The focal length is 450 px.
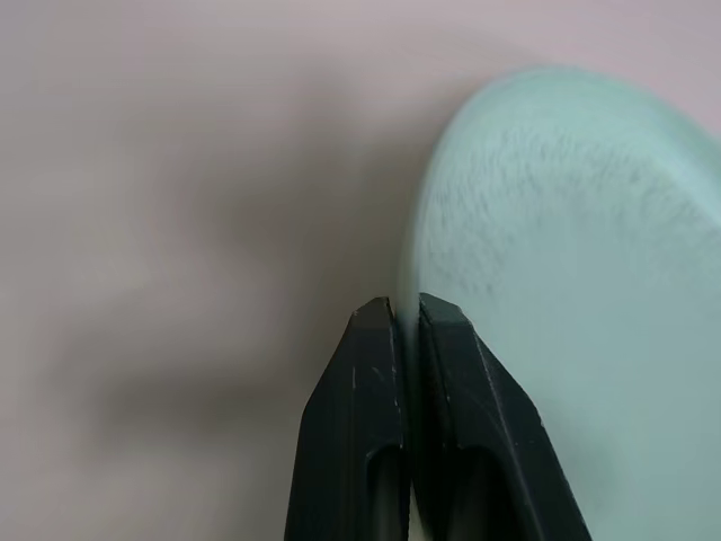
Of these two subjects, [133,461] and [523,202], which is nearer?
[133,461]

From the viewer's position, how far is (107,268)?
105 mm

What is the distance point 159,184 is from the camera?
0.117 metres

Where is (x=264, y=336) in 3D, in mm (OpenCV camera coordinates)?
(-24, 16, 110)

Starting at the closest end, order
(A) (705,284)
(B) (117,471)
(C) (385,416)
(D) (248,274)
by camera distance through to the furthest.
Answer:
(C) (385,416) < (B) (117,471) < (D) (248,274) < (A) (705,284)

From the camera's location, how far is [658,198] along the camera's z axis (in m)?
0.173

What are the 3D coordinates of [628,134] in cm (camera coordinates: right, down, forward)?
(10.1, -5.3, 16.8)

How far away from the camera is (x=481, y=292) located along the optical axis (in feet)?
0.401

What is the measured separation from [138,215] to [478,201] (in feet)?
0.307

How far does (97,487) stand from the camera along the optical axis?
0.087 metres

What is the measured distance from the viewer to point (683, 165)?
0.581 feet

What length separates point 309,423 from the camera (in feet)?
0.209

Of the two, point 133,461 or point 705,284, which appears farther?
point 705,284

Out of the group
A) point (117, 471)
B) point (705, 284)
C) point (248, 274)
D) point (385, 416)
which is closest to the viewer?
point (385, 416)

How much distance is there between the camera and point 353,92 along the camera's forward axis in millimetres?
147

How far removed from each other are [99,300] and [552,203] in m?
0.134

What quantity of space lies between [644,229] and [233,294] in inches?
5.93

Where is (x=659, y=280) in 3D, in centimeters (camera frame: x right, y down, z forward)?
(11.1, 0.3, 16.4)

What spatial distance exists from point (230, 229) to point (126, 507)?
0.067 metres

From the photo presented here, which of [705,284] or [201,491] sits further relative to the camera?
[705,284]

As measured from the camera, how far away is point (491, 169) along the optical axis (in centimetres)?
13.7

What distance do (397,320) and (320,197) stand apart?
0.055 m

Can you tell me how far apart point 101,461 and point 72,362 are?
0.022 m
